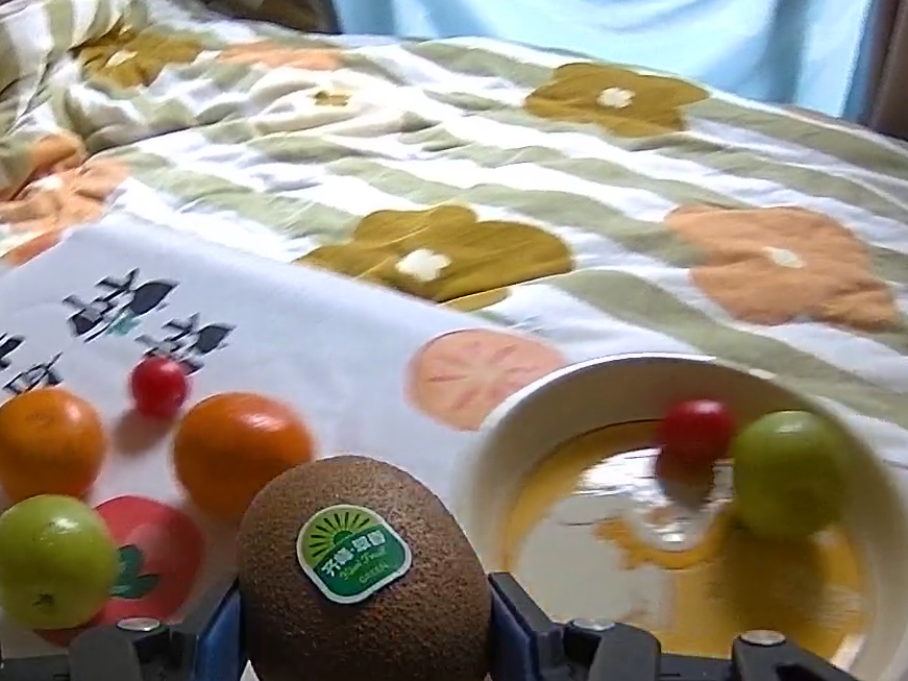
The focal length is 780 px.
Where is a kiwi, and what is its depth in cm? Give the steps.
Pixel: (366, 599)
Endpoints: (244, 611), (488, 585)
Span in pixels = √((488 − 244)² + (611 − 585)²) = 245 px
Actual span ≈ 4.0 cm
Depth = focal length × actual span ÷ span in pixels = 780 × 4.0 ÷ 245 = 12.7 cm
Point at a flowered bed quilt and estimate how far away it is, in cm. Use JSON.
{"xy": [559, 161], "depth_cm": 96.4}
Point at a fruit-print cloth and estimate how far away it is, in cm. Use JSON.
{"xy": [329, 327], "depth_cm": 43.2}
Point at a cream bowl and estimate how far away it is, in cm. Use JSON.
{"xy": [882, 494], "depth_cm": 27.6}
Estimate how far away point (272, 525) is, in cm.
13.0
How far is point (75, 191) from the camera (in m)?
1.046
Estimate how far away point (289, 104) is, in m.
1.140
